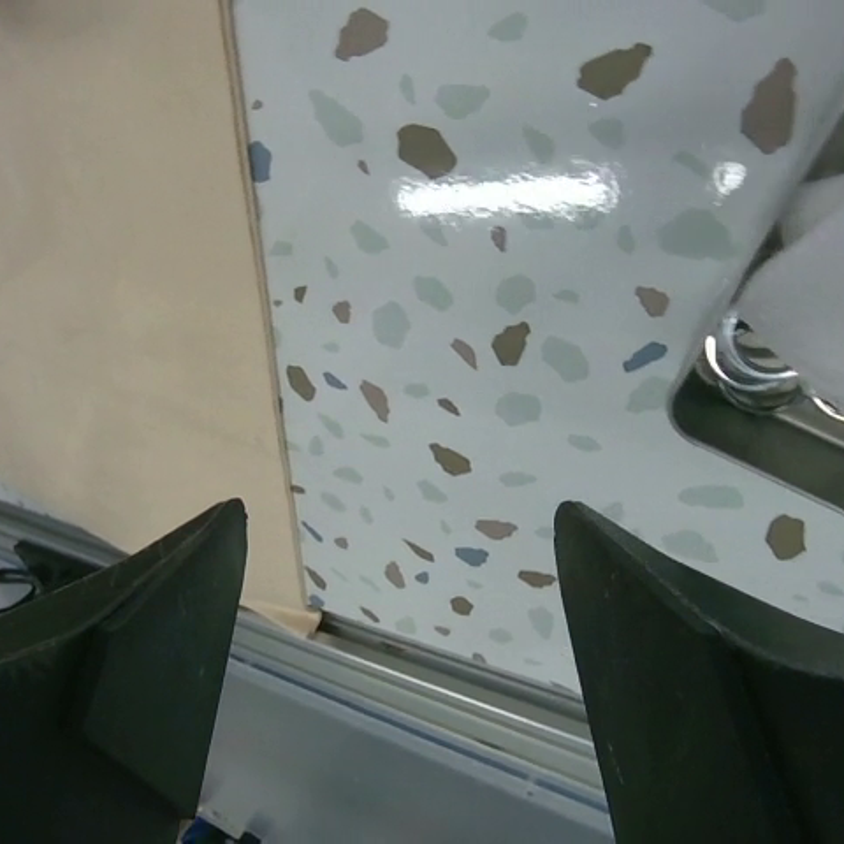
The wrap sheet located at 46,291 lies to the gripper's left.
In the gripper's forward direction, the gap from the tips to the wrap sheet located at 46,291 measures 8.5 inches.
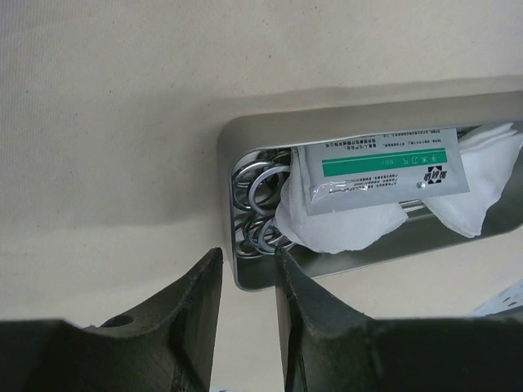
The green strip located at 365,163 lies to the gripper's right.
In the gripper's forward direction, the gap from the tips to the green strip located at 365,163 measures 1.2 inches.
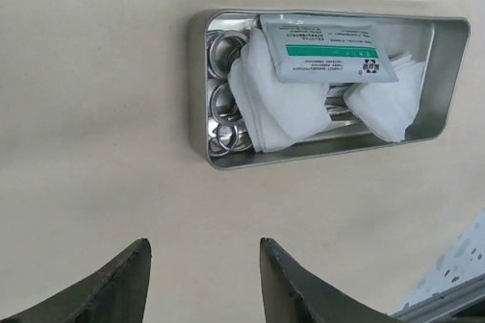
The green strip located at 293,50 lies to the gripper's right.
In the gripper's forward direction, the gap from the tips to the green strip located at 293,50 measures 4.9 inches.
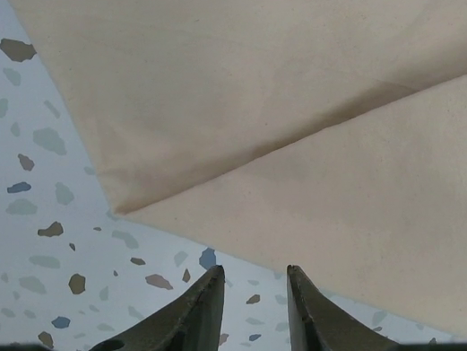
The wrap sheet located at 414,206 lies to the gripper's right.
In the gripper's forward direction, the gap from the tips to the wrap sheet located at 414,206 measures 2.9 inches.
